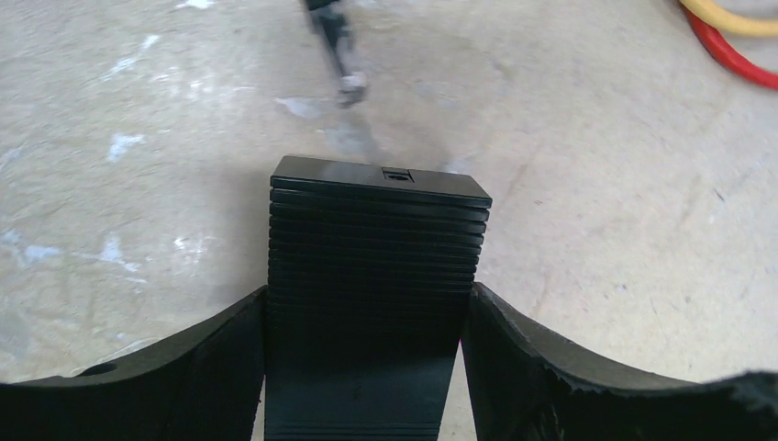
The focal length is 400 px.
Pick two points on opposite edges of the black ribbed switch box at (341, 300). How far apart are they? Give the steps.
Real size ~ 6.4 cm
Opposite edges: (267, 298), (466, 305)
Apparent size = sqrt((466 - 267)**2 + (305 - 298)**2) = 199 px
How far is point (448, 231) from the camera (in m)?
0.119
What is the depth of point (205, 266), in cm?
14.5
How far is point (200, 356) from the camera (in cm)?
8.4
